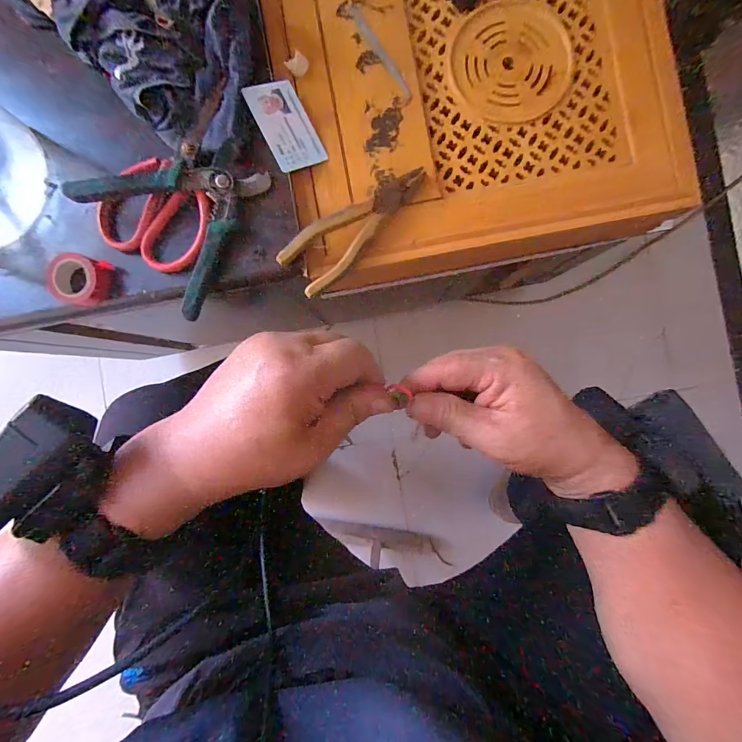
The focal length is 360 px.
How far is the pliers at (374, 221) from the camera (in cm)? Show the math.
Edges: (425, 172), (304, 293)
Real size across the view: about 17.3 cm
Apparent size = sqrt((425 - 304)^2 + (293 - 172)^2) = 171 px
Depth = focal length * real size / apparent size = 360 * 17.3 / 171 = 36.4 cm
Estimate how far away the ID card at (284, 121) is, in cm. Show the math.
Edges: (263, 83), (306, 168)
Real size across the view: about 9.6 cm
Apparent size = sqrt((306 - 263)^2 + (168 - 83)^2) = 95 px
Depth = focal length * real size / apparent size = 360 * 9.6 / 95 = 36.4 cm
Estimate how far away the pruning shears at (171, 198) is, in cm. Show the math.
Edges: (60, 187), (216, 274)
Real size across the view: about 16.8 cm
Apparent size = sqrt((216 - 60)^2 + (274 - 187)^2) = 179 px
Depth = focal length * real size / apparent size = 360 * 16.8 / 179 = 33.8 cm
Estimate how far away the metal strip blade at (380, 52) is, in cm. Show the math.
Edges: (350, 8), (410, 99)
Real size across the view: about 11.5 cm
Apparent size = sqrt((410 - 350)^2 + (99 - 8)^2) = 109 px
Depth = focal length * real size / apparent size = 360 * 11.5 / 109 = 38.0 cm
